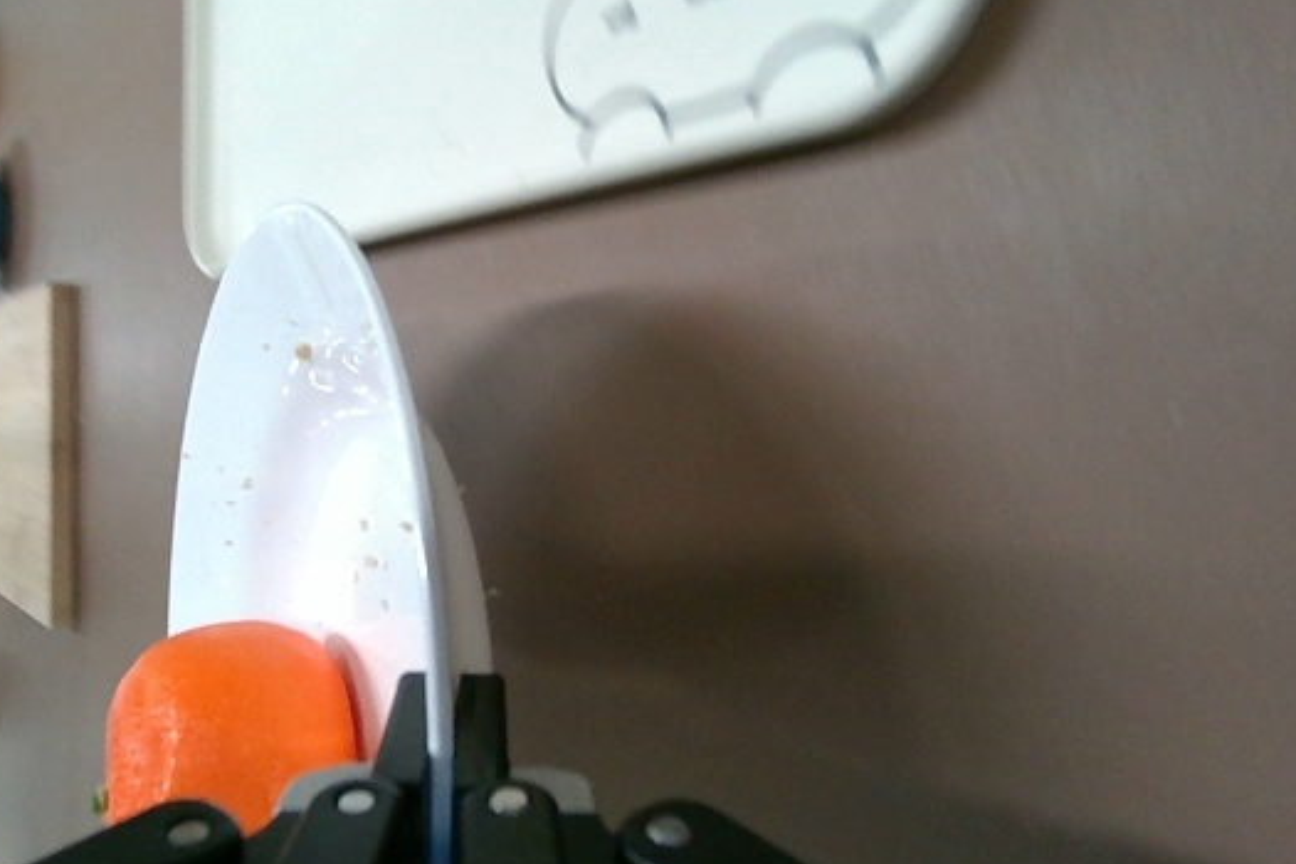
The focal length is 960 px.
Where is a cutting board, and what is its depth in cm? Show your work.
Position in the image: (18, 536)
Endpoints: (19, 292), (19, 606)
Size in the image = 606 - 292 = 314 px
Physical size: about 23.6 cm
Distance = focal length * physical size / size in the image = 960 * 23.6 / 314 = 72.2 cm
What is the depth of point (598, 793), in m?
0.254
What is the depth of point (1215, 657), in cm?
15.0
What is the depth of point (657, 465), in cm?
24.0
